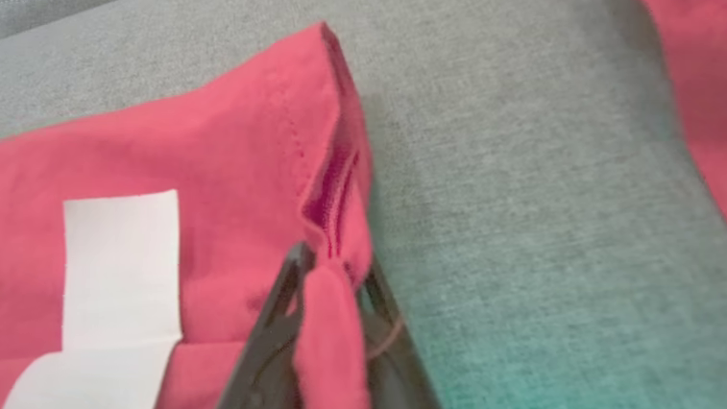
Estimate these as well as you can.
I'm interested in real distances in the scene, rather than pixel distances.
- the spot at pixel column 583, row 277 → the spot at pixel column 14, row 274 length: 133 millimeters
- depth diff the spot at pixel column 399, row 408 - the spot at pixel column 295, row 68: -54 millimeters
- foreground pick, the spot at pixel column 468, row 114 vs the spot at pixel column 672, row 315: The spot at pixel column 672, row 315
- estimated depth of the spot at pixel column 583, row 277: 104 millimeters
